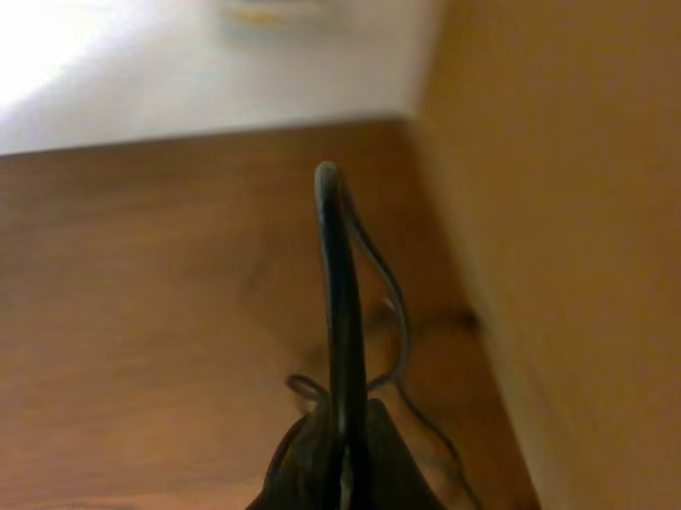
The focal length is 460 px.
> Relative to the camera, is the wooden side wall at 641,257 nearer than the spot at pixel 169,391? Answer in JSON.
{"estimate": true}
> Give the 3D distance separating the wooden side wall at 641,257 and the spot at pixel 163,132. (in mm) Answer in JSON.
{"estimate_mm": 544}
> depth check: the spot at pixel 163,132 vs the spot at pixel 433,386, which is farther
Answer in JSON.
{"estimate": "spot at pixel 163,132"}
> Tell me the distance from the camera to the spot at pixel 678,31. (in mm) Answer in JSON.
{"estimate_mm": 239}
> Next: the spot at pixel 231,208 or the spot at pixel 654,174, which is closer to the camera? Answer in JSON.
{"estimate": "spot at pixel 654,174"}
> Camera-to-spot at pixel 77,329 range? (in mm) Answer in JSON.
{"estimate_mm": 485}
